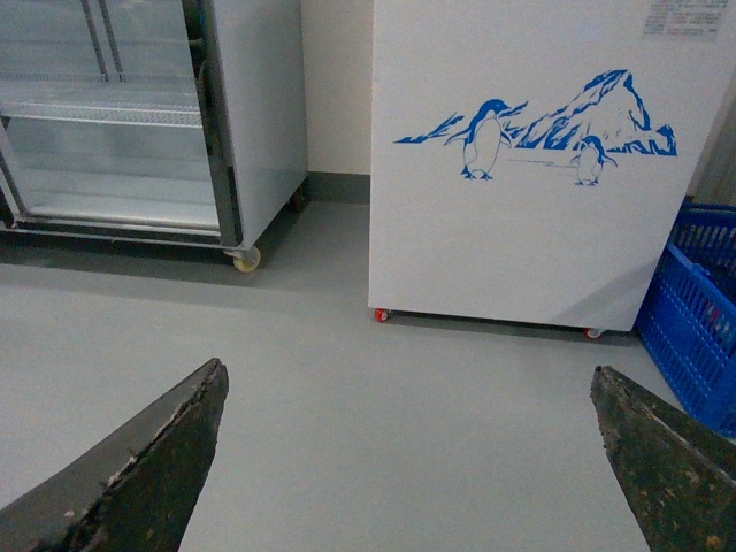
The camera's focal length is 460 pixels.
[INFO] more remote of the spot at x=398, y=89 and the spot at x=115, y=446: spot at x=398, y=89
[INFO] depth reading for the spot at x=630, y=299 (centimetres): 84.6
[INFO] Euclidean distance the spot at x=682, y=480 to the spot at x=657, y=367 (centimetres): 93.2
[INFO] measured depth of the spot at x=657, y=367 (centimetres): 85.5
